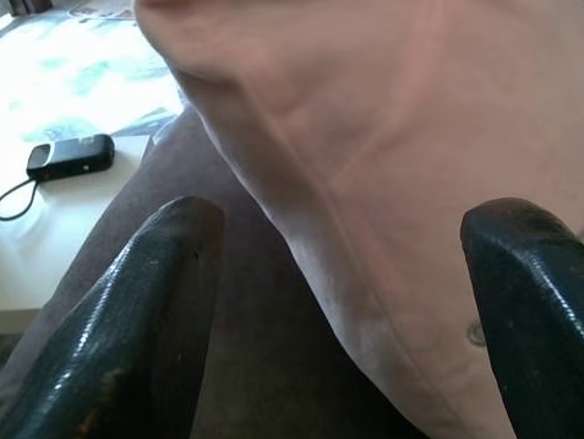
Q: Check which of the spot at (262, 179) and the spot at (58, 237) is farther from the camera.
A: the spot at (58, 237)
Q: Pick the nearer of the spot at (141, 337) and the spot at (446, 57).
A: the spot at (141, 337)
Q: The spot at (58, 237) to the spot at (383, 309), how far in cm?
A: around 63.1 cm
